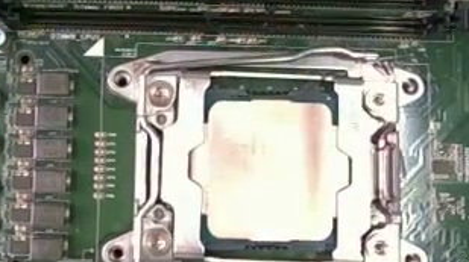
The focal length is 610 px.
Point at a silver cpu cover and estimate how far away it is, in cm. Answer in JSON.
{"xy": [269, 150], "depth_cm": 18.7}
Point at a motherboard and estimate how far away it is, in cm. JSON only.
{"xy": [94, 105], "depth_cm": 19.6}
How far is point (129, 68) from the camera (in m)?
0.20
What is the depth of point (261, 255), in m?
0.19
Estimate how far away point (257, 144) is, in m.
0.19
